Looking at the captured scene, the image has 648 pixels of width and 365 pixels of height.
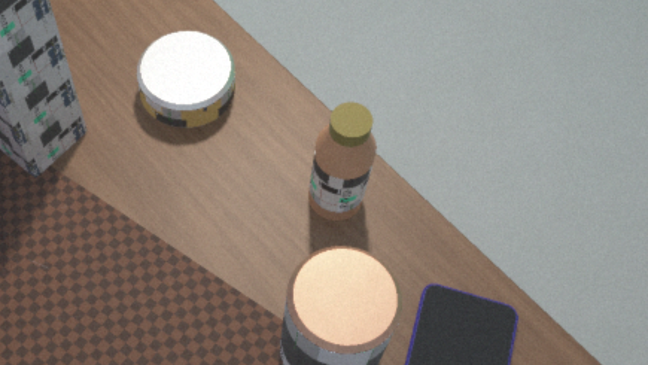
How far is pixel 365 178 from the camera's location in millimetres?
650

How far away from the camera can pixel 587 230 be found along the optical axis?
1.54 meters

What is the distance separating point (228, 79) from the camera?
2.342ft

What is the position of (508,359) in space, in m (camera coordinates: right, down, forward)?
(0.134, 0.131, 0.642)

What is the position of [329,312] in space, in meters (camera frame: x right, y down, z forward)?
(0.003, 0.082, 0.539)

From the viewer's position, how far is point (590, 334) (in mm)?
1446

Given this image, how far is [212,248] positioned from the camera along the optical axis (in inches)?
26.50

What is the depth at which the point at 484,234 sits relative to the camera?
1519mm

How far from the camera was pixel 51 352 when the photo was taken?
0.62 metres

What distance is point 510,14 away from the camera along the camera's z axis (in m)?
1.77

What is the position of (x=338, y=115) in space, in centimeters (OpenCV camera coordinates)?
(1.0, -4.8, 60.8)

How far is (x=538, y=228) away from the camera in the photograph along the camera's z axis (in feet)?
5.03
